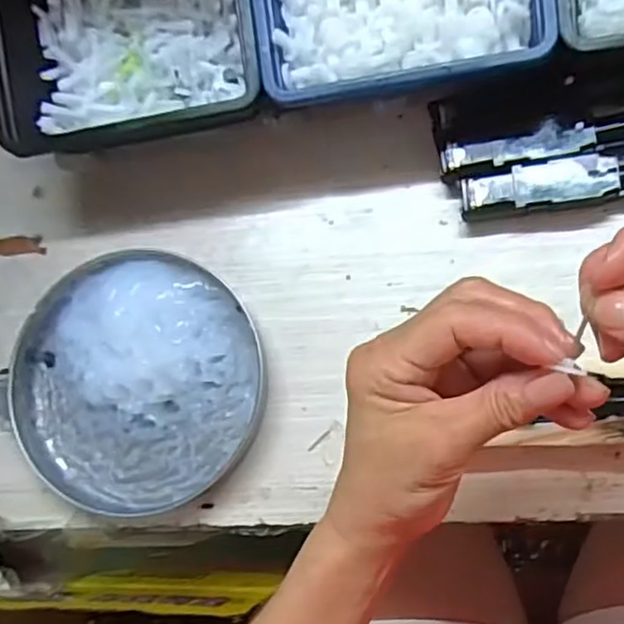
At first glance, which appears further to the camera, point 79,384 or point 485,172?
point 79,384

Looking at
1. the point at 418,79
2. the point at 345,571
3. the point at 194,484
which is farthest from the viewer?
the point at 194,484

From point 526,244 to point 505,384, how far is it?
151mm

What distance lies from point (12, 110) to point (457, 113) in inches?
9.33

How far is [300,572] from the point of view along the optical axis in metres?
0.266

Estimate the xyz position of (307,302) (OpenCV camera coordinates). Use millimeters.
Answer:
(-1, -3, 385)

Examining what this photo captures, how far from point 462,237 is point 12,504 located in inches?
11.91

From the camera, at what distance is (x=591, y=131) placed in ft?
1.141

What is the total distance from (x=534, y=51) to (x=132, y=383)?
0.876 ft

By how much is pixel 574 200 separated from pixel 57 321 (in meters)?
0.296

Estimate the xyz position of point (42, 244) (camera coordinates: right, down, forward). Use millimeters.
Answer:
(-159, -36, 443)

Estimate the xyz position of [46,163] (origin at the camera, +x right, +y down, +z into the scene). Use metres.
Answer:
(-0.156, -0.085, 0.453)

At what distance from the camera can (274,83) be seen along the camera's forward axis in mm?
362

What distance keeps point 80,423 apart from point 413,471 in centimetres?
24.1

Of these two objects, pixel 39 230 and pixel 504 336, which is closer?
pixel 504 336

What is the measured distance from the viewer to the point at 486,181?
357mm

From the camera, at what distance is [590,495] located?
319 mm

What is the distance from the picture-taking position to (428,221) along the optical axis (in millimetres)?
379

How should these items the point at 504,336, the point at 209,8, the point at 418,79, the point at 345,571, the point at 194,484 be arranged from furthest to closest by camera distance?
the point at 209,8 > the point at 194,484 > the point at 418,79 > the point at 345,571 > the point at 504,336

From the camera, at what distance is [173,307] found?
0.391 m

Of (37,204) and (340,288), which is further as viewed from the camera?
(37,204)

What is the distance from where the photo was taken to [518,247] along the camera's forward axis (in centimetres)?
36.2

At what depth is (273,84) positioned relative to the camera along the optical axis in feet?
1.189
